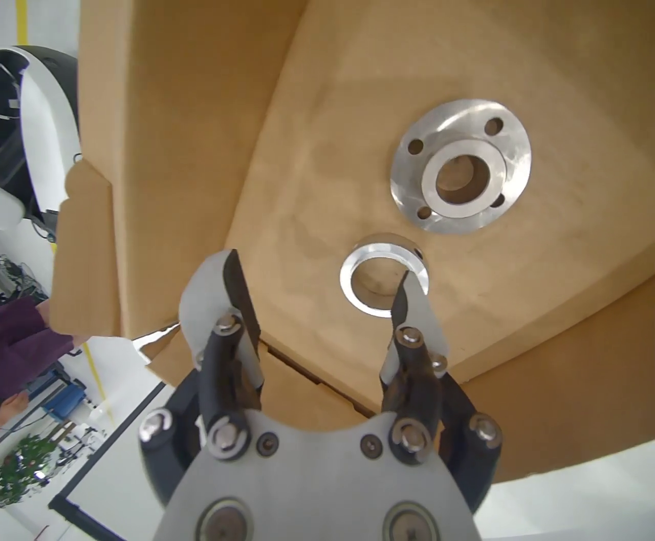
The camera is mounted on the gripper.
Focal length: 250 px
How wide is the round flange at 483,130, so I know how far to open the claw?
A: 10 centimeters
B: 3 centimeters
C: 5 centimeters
C: 5 centimeters
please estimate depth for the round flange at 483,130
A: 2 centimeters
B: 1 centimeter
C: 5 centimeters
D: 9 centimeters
D: 9 centimeters
